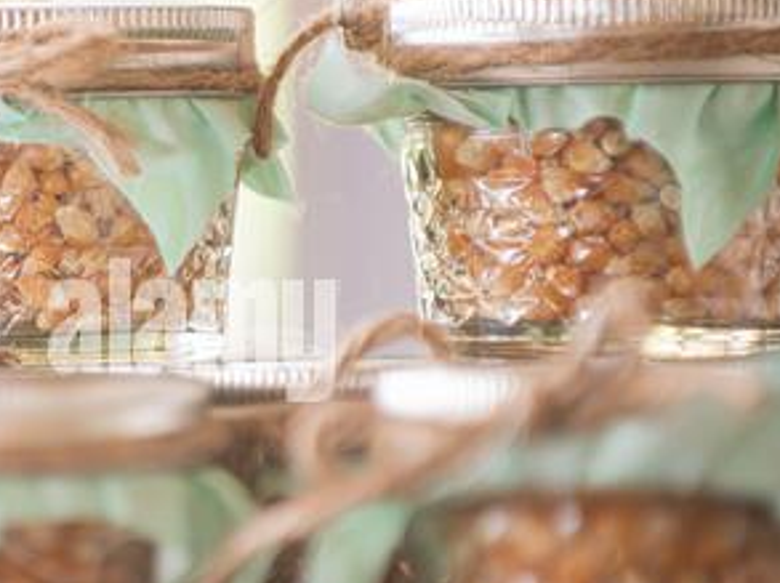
Checking: how far is the jute string tied around jar at (456, 443) from my camera right now (centimeters)? 53.2 cm.
Checking: how far is the spot at pixel (629, 150) from my camera right now (centimeters)? 61.0 cm.
Checking: how far is the spot at pixel (25, 296) from my camera right now (centimeters)? 63.9 cm.
Checking: how far is the spot at pixel (171, 352) from my camera right now (centimeters)? 65.4 cm.
Checking: how far is the spot at pixel (30, 179) from my camera right now (centimeters)? 63.5 cm.
Not the pixel distance, the real one: how far is the spot at pixel (25, 296) from the jute string tied around jar at (456, 443) (centimeters)? 13.2 cm.
